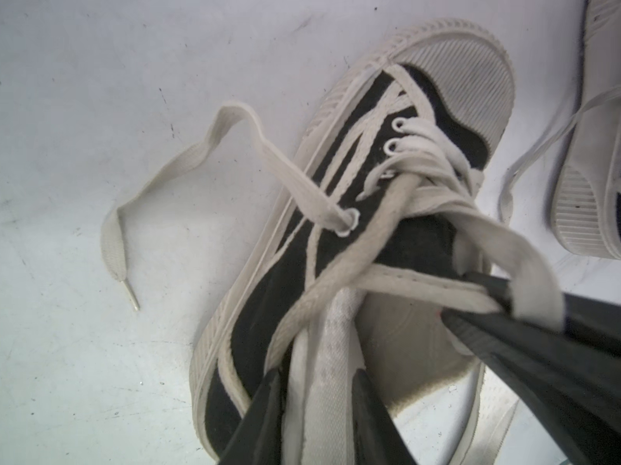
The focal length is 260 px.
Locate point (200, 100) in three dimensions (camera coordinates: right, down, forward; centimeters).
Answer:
(-5.3, -6.0, 12.6)

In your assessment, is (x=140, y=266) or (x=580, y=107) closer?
(x=140, y=266)

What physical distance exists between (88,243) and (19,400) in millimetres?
85

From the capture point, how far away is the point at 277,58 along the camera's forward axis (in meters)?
0.133

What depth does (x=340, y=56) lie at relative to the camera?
14.2 centimetres

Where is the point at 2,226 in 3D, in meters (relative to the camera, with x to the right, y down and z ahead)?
(-0.135, -0.003, 0.114)

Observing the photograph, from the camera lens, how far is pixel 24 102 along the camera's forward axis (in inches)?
4.20

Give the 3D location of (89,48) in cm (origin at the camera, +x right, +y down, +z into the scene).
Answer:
(-9.3, -7.2, 10.9)

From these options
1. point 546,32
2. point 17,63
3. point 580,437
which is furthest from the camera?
point 546,32

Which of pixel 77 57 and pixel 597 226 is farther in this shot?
pixel 597 226

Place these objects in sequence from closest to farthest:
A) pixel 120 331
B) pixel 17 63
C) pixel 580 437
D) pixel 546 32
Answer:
pixel 580 437 → pixel 17 63 → pixel 120 331 → pixel 546 32

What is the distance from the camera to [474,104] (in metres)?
0.142

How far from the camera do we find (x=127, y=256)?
13.2 centimetres

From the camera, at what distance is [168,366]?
15.2 centimetres

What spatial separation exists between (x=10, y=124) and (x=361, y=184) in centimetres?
14.6

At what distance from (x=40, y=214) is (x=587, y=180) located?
336 mm

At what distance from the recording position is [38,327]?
12.7 centimetres

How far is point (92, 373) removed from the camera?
0.458 ft

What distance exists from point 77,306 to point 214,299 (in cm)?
6.5

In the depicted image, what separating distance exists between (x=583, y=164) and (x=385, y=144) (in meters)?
0.195

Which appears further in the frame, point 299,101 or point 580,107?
point 580,107

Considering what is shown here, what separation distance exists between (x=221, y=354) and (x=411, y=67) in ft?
0.488

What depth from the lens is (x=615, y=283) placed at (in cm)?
29.2
